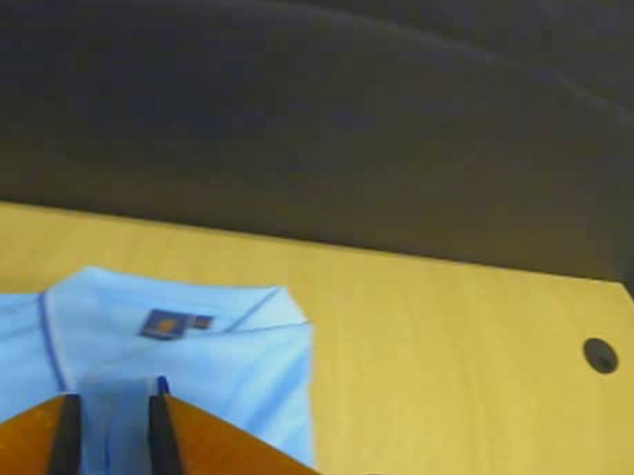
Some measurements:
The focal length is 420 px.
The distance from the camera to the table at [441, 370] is 0.324 metres.
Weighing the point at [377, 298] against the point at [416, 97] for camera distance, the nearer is the point at [416, 97].
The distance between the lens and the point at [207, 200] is 0.348 metres.
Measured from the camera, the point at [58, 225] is 0.323 metres away.
